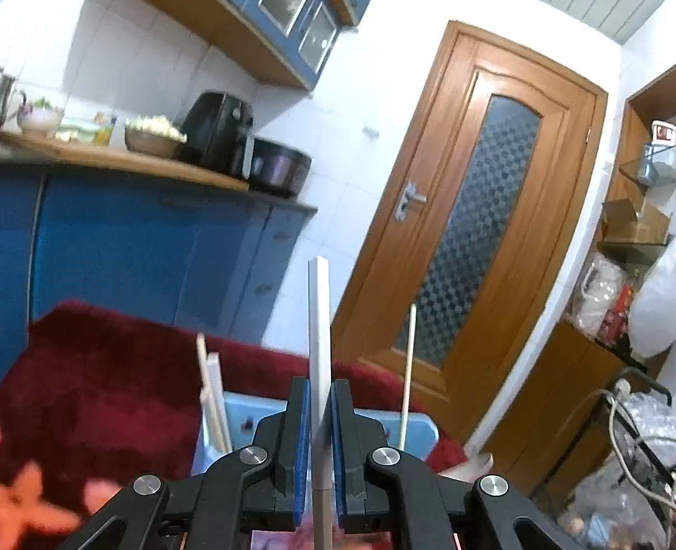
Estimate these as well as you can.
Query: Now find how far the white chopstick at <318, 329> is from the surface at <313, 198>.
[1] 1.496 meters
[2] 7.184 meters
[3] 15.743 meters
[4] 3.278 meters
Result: [1] 1.496 meters
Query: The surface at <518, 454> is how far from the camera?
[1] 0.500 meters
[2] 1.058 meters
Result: [2] 1.058 meters
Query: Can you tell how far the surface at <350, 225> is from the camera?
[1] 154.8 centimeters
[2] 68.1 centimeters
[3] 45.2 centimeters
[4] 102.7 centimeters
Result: [1] 154.8 centimeters
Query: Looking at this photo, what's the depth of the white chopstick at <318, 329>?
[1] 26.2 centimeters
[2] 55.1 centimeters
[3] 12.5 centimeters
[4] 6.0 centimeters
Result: [3] 12.5 centimeters
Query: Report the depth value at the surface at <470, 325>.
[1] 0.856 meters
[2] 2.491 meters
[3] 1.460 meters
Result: [3] 1.460 meters
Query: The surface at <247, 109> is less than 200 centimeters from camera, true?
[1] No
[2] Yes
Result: [2] Yes
